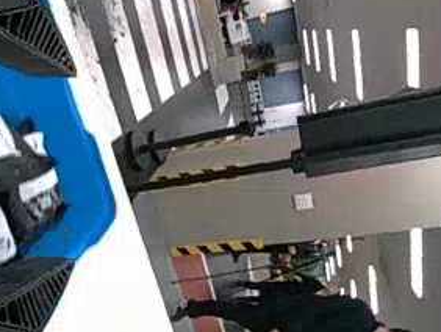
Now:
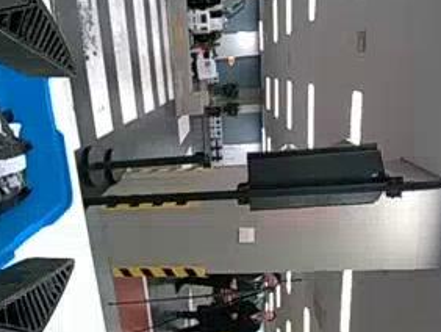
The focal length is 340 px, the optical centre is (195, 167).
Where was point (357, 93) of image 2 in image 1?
[411, 30]
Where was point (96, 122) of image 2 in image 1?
[134, 106]
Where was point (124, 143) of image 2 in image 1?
[165, 122]
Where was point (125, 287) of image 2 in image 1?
[185, 265]
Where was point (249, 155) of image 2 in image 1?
[299, 119]
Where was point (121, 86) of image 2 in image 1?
[153, 65]
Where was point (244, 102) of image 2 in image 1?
[282, 60]
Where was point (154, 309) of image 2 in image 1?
[215, 283]
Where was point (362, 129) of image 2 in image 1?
[420, 69]
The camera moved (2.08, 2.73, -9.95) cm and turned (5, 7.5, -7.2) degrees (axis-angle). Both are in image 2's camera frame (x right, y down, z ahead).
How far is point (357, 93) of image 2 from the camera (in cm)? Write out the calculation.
Same point in image 1: (411, 30)
Lens distortion: small
Corrected for the turn = (411, 30) rotated by (-5, -7.5, 7.2) degrees = (360, 94)
Shift in x = 360 - 357 = 3 px, too small to triangulate
Estimated depth ~ 433.2 cm
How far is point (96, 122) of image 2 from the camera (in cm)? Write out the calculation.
Same point in image 1: (134, 106)
Lens distortion: small
Corrected for the turn = (134, 106) rotated by (-5, -7.5, 7.2) degrees = (94, 125)
Shift in y = 125 - 122 = 3 px, too small to triangulate
Estimated depth ~ 279.0 cm
